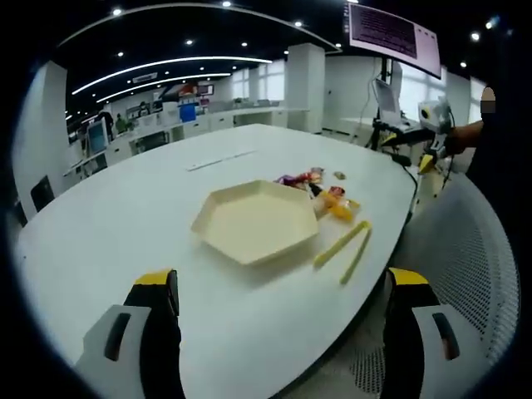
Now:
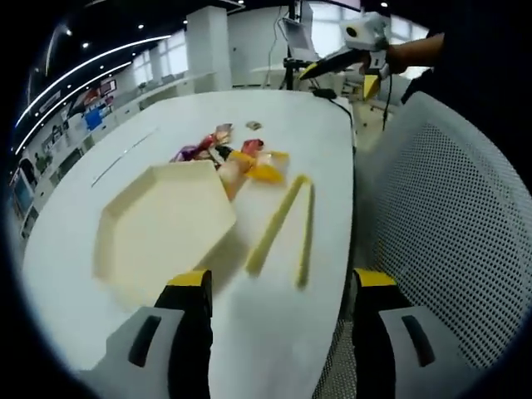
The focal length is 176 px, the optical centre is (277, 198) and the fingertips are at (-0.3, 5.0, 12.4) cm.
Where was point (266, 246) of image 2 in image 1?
[329, 255]
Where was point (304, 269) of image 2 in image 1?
[348, 275]
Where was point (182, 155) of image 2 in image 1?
[283, 181]
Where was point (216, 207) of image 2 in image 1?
[303, 222]
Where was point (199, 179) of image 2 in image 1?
[294, 201]
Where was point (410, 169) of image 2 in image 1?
[440, 239]
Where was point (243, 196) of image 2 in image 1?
[323, 222]
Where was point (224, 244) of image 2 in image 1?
[302, 245]
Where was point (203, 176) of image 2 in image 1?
[298, 201]
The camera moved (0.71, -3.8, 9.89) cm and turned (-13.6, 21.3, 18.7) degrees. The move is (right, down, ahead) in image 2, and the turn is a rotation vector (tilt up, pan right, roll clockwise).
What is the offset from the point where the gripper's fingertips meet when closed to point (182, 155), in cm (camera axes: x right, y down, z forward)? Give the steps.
In image 1: (283, 181)
Lens distortion: too large to triangulate
Estimated depth ≈ 27.5 cm
Right of the camera ≈ -17.0 cm
Down from the camera ≈ -7.5 cm
From the fingertips = (right, down, depth) − fingertips = (-17.0, -7.5, 27.5) − (-0.3, 5.0, 12.4) = (-16.7, -12.5, 15.1) cm
Is that point where the fingertips would close? no
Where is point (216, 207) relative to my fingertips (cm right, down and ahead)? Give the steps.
In image 1: (303, 222)
Lens distortion: small
Corrected for the turn = (303, 222) rotated by (13.6, -21.3, -18.7) degrees = (237, 181)
Shift in y = 181 − 207 = -26 px
Pixels from centre = 181 − 198 = -17 px
Depth = (focal length × move down − pixels from centre × move ahead) ÷ shift = (176 × (-3.8) − (-17) × 9.89) ÷ (-26) = (-668.8 − (-168.13)) ÷ (-26) = -500.67 ÷ (-26) = 19.3 cm
Right of the camera ≈ -7.0 cm
Down from the camera ≈ 1.1 cm
From the fingertips = (right, down, depth) − fingertips = (-7.0, 1.1, 19.3) − (-0.3, 5.0, 12.4) = (-6.7, -3.9, 6.9) cm
Is that point where the fingertips would close? no
